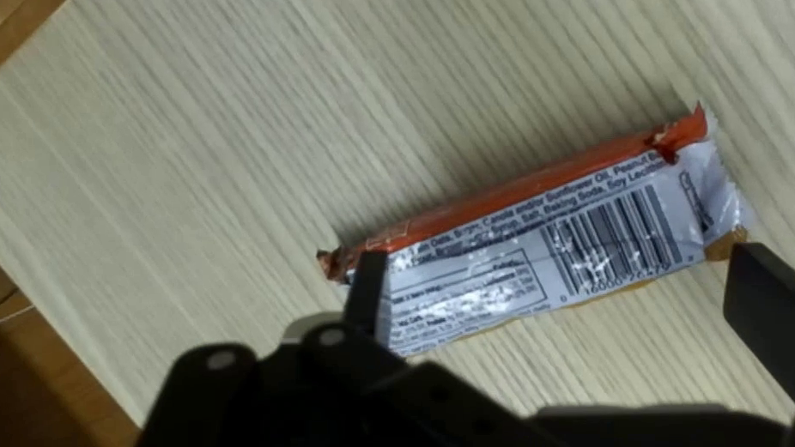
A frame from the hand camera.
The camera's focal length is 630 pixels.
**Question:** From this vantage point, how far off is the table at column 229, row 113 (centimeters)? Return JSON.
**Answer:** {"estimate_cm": 20.4}

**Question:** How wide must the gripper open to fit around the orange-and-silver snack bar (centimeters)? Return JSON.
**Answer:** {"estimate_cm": 3.9}

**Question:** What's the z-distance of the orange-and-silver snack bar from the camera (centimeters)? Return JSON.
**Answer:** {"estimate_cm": 17.1}

